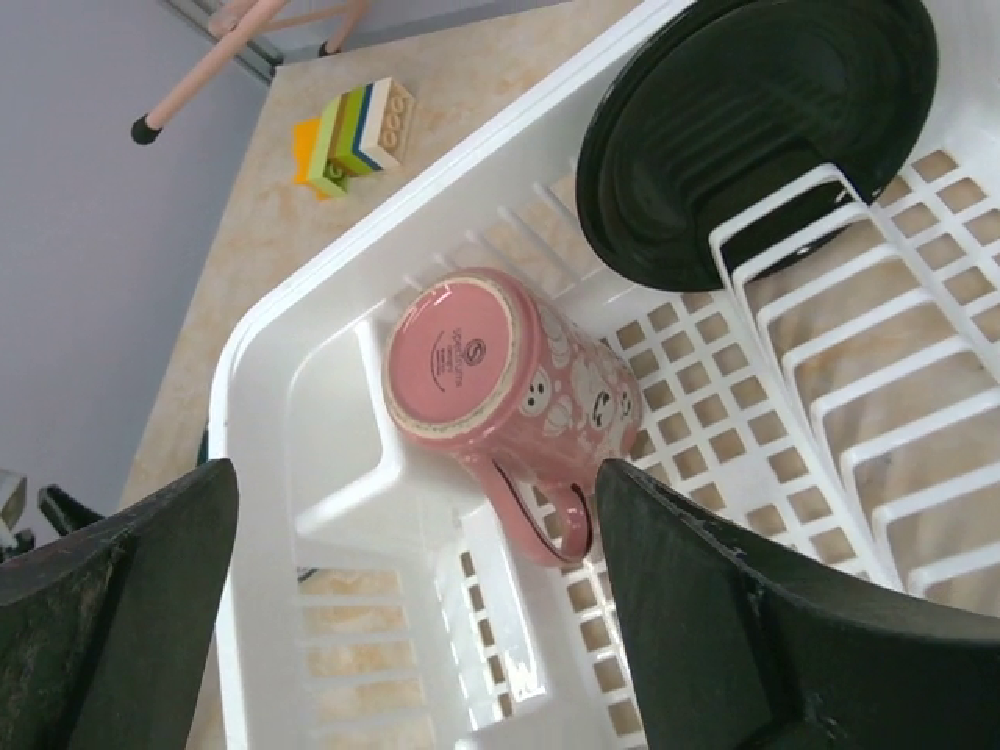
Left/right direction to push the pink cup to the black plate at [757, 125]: right.
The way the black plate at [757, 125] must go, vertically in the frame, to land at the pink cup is down.
